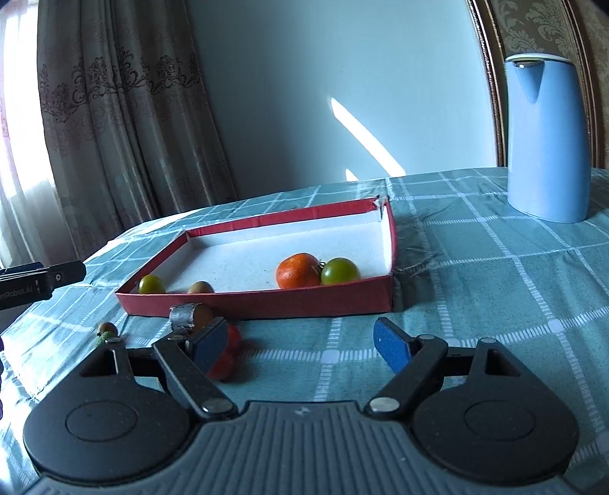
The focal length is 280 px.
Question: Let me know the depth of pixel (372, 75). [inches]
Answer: About 34.1 inches.

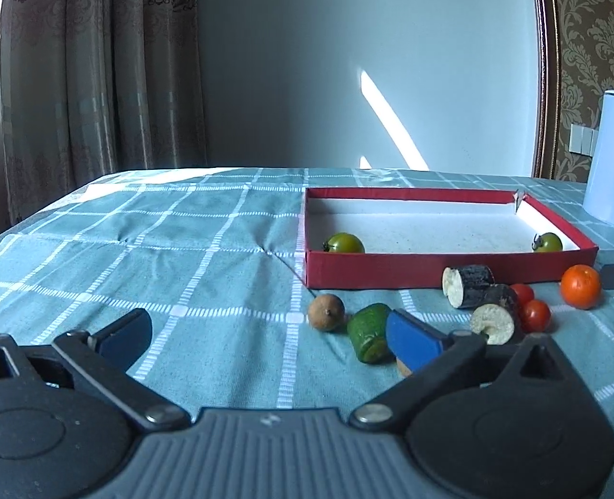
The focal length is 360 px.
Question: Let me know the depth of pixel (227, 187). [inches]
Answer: About 21.4 inches.

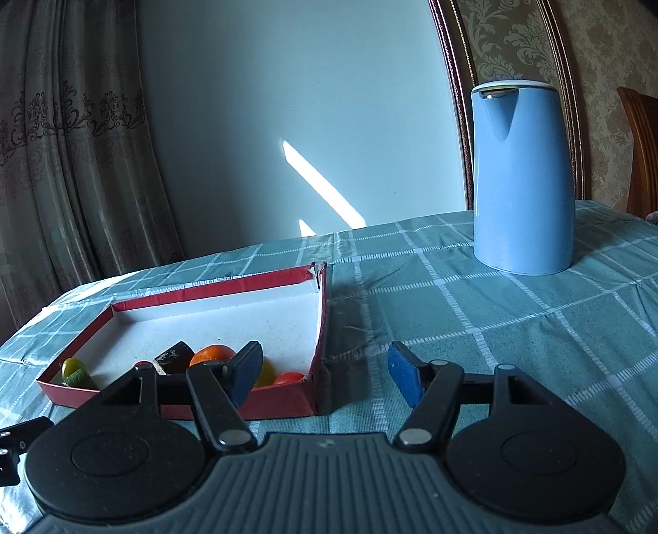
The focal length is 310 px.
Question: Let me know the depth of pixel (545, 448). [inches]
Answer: About 1.7 inches.

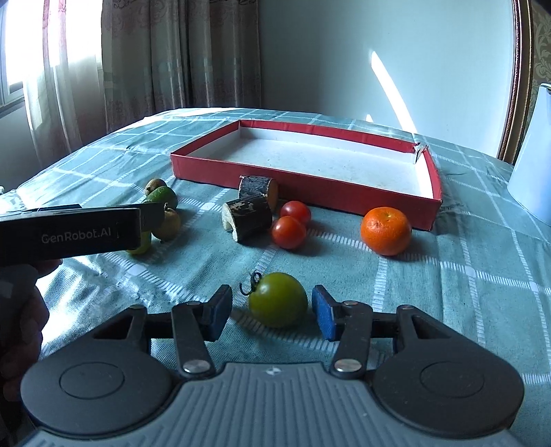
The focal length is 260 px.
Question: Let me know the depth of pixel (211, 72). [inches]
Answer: About 38.3 inches.

